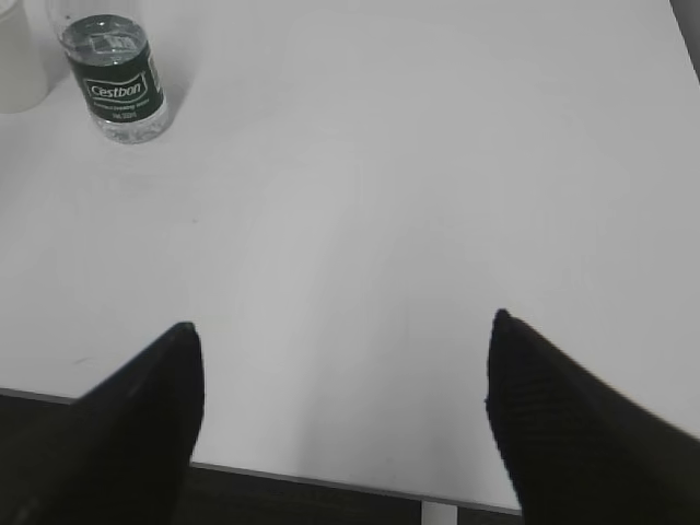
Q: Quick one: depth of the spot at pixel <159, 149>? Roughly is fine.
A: approximately 0.44 m
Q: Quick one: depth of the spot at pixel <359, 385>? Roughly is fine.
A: approximately 0.34 m
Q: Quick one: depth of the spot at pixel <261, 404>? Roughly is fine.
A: approximately 0.33 m
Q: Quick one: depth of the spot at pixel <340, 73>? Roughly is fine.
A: approximately 0.52 m
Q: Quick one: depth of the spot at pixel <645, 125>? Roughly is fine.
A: approximately 0.51 m
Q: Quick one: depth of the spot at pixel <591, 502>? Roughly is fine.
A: approximately 0.08 m
